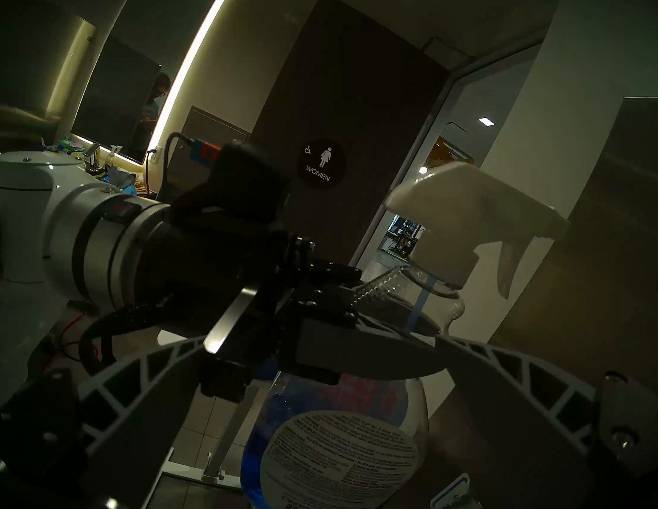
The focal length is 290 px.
How far is the surface at column 478, row 443 from where the picture was taken, in meters?
About 0.24 m
Of the surface at column 413, row 56 and the surface at column 471, row 126, which has the smaller depth?
The surface at column 413, row 56
Check which of the surface at column 171, row 188 and the surface at column 518, row 48 is farther from the camera.
The surface at column 171, row 188
